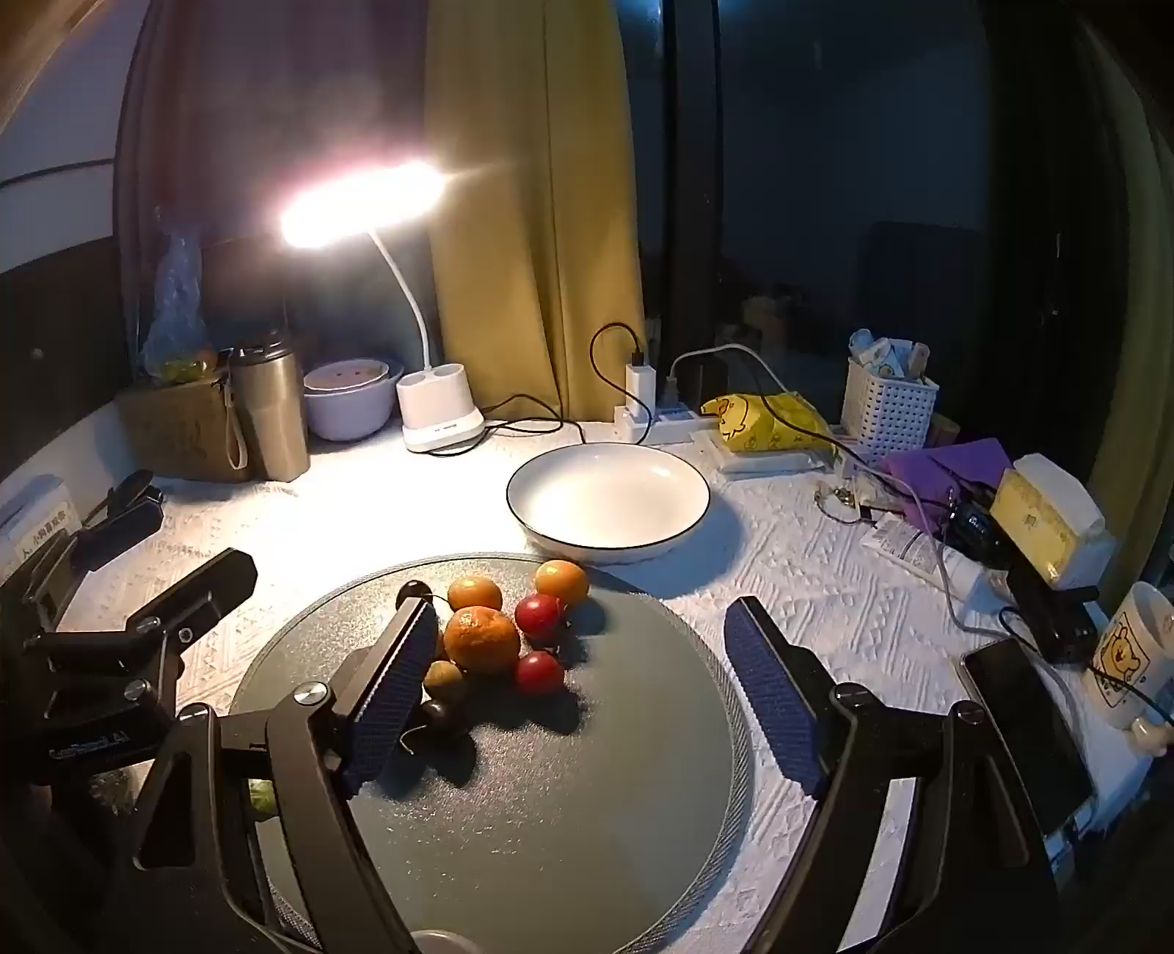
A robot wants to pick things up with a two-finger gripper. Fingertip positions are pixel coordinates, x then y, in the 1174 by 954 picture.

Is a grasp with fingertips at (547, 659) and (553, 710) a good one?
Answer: Yes

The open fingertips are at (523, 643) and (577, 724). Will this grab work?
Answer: No

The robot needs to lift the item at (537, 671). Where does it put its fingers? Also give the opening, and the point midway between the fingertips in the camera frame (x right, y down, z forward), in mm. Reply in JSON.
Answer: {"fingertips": [[511, 707], [569, 666]], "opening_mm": 45, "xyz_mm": [-23, 119, 241]}

